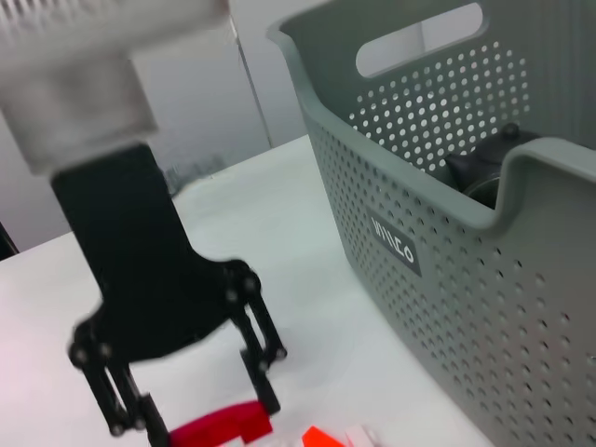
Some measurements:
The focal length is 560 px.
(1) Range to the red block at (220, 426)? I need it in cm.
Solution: 29.7 centimeters
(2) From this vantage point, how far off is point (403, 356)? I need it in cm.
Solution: 36.7 centimeters
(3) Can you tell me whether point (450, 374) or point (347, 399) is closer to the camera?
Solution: point (450, 374)
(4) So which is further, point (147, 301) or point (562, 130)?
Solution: point (562, 130)
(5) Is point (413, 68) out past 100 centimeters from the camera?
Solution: no
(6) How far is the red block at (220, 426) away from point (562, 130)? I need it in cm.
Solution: 37.6 centimeters
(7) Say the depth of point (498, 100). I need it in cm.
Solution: 47.5 centimeters
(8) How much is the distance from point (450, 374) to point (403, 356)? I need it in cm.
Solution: 7.1 centimeters
